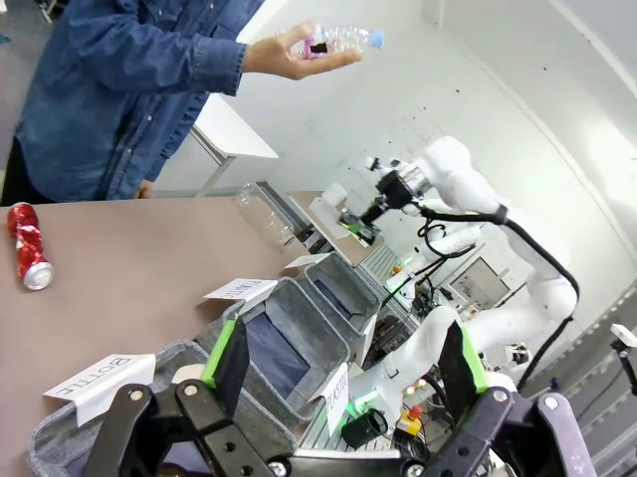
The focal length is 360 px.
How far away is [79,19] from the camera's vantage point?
1.157 feet

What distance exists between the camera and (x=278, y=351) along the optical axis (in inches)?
29.55

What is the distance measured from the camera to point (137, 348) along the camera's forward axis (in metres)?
0.48

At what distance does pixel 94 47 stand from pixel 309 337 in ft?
2.35

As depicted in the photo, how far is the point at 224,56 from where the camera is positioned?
0.44 metres

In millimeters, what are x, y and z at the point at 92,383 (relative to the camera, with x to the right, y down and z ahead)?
(-257, 138, 321)

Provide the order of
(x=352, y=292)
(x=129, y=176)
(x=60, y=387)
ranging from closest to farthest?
(x=60, y=387) < (x=129, y=176) < (x=352, y=292)

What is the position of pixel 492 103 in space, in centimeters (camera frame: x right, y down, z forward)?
(134.5, -124.4, 251.6)

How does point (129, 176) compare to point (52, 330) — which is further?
point (129, 176)

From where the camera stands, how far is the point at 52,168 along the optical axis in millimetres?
523

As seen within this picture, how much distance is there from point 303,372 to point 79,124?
0.67 metres

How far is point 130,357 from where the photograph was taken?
395 mm

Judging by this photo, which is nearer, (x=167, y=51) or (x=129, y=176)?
(x=167, y=51)

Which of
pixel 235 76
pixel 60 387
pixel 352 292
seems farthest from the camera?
pixel 352 292

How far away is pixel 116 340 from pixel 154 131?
0.41 meters

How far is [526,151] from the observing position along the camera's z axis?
2510mm

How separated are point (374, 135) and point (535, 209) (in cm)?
146.9

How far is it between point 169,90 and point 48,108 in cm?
25.1

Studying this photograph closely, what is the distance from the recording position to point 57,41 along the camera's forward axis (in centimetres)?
38.7

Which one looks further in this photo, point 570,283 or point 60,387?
point 570,283

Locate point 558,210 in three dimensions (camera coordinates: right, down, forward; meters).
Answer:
(1.926, -0.392, 2.529)

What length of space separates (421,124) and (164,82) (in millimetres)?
2619

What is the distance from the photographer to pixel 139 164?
66.2 cm
